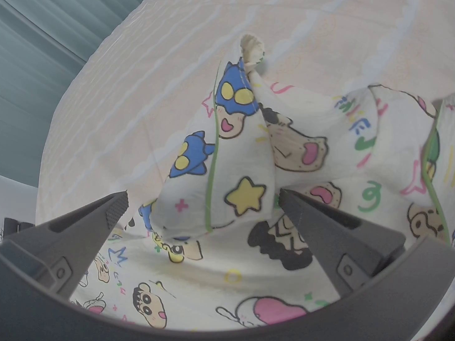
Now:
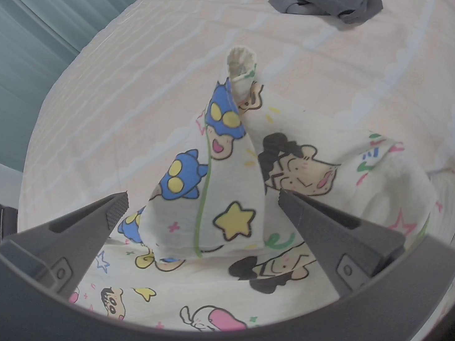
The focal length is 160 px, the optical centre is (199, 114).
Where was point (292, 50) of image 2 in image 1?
[313, 15]
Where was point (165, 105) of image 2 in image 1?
[198, 79]
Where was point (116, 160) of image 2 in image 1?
[149, 142]
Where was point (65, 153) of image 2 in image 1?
[86, 152]
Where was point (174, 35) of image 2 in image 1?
[191, 22]
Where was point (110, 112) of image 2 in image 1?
[135, 101]
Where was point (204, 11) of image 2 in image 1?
out of view
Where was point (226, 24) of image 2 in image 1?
[243, 4]
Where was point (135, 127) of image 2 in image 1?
[166, 107]
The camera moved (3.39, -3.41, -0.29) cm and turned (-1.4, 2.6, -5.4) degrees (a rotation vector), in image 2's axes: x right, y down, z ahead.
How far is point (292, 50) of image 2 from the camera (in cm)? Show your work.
Same point in image 1: (313, 15)
Lens distortion: too large to triangulate
Depth by eye ≈ 13.7 cm
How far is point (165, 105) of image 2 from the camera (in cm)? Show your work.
Same point in image 1: (198, 79)
Lens distortion: small
Corrected for the turn = (198, 79) rotated by (1.4, -2.6, 5.4) degrees = (194, 75)
Shift in y = 75 − 105 = -30 px
Pixels from centre = 75 − 114 = -39 px
Depth = (focal length × move down − pixels from centre × move ahead) ÷ shift = (160 × (-3.41) − (-39) × (-0.29)) ÷ (-30) = (-545.6 − 11.31) ÷ (-30) = -556.91 ÷ (-30) = 18.6 cm
